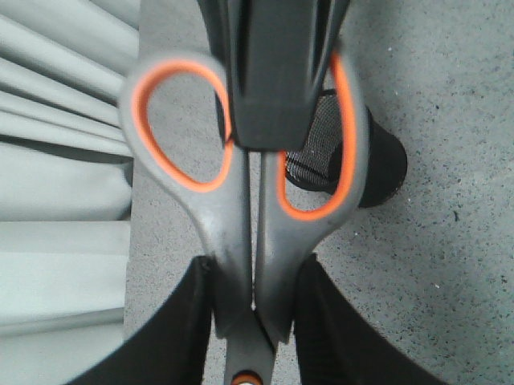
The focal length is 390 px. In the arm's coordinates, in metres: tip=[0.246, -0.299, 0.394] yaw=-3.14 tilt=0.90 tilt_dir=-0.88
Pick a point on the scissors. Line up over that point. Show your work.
Scissors: pixel (241, 216)
Where the gripper would land: (256, 289)
Error right in the picture ≈ 0.006 m (measured in the arm's xy plane; from this camera angle, the point appears left of the landing spot)
Error up in the picture ≈ 0.018 m
Picture right, in the arm's axes = (cos(yaw), sin(yaw)) = (cos(-3.14), sin(-3.14)) = (-1.000, -0.002)
Picture up, in the arm's axes = (-sin(yaw), cos(yaw)) = (0.002, -1.000)
Move = error right × picture right + error up × picture up = 0.006 × (-1.000, -0.002) + 0.018 × (0.002, -1.000) = (-0.006, -0.018) m
Goal = tip + move = (0.246, -0.299) + (-0.006, -0.018) = (0.240, -0.317) m
Length of the move = √((-0.006)² + (-0.018)²) = 0.019 m
Lined up to begin with (within 0.02 m)? 0.019 < 0.02, so yes
